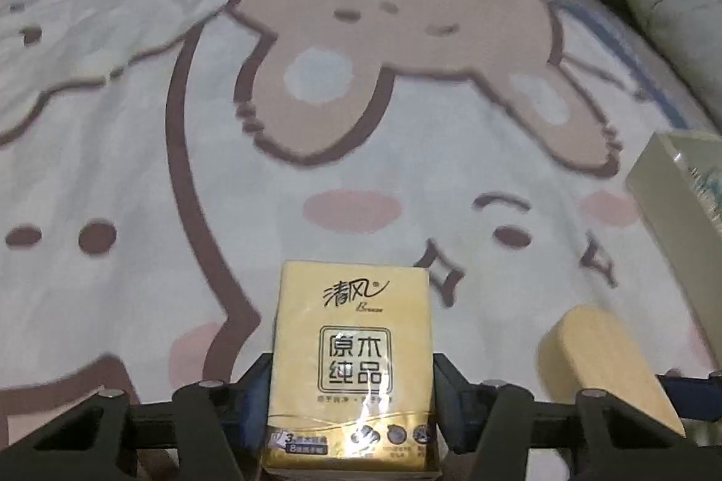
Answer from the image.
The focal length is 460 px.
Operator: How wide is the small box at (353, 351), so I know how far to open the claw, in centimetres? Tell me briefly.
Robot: About 4.8 cm.
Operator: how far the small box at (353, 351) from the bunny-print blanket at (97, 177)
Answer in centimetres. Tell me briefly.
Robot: Straight line: 17.3 cm.
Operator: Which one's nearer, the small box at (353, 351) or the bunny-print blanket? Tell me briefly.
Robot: the small box
